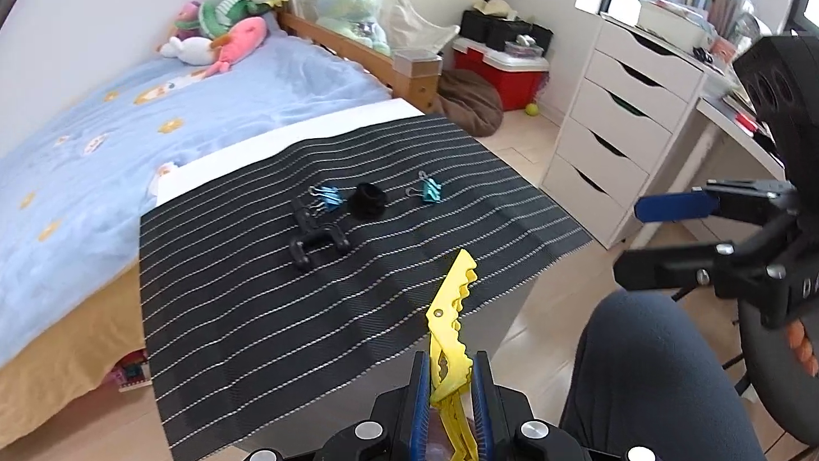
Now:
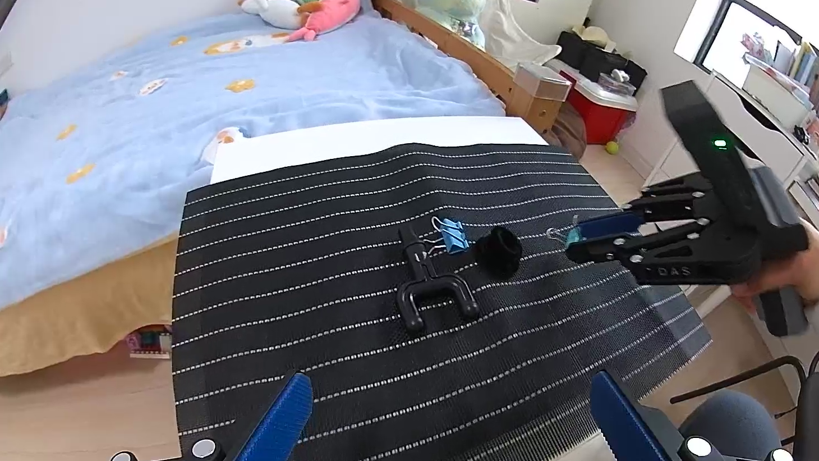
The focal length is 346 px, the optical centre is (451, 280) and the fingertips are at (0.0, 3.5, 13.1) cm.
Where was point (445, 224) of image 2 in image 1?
[322, 190]
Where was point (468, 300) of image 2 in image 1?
[340, 238]
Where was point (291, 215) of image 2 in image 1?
[216, 213]
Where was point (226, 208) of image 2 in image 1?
[170, 220]
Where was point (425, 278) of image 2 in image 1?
[308, 230]
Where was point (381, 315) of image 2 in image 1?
[281, 263]
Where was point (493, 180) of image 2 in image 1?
[369, 152]
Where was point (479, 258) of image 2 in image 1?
[351, 209]
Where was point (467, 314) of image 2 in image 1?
[341, 249]
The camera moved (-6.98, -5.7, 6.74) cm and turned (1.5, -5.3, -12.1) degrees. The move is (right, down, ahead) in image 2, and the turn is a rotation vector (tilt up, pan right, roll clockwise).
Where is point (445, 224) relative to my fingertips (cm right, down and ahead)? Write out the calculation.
Match in image 1: (322, 190)
Lens distortion: too large to triangulate
Estimated depth ≈ 25.2 cm
Right of the camera = (x - centre x) × depth / focal length = (445 - 451) × 25.2 / 346 = -0.4 cm
Down from the camera = (y - centre y) × depth / focal length = (224 - 280) × 25.2 / 346 = -4.1 cm
From the fingertips = (right, down, depth) - fingertips = (-0.4, -4.1, 25.2) - (0.0, 3.5, 13.1) = (-0.4, -7.6, 12.1) cm
Would the fingertips close on that exact spot? no
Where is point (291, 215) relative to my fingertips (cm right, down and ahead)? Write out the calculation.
Match in image 1: (216, 213)
Lens distortion: too large to triangulate
Estimated depth ≈ 25.1 cm
Right of the camera ≈ -12.7 cm
Down from the camera ≈ -5.2 cm
From the fingertips = (right, down, depth) - fingertips = (-12.7, -5.2, 25.1) - (0.0, 3.5, 13.1) = (-12.7, -8.7, 12.0) cm
Would the fingertips close on that exact spot? no
